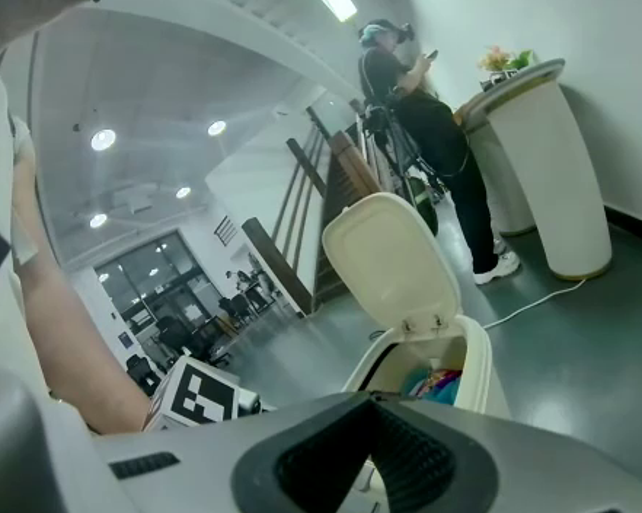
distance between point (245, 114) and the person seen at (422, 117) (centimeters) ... 624
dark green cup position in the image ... not in the image
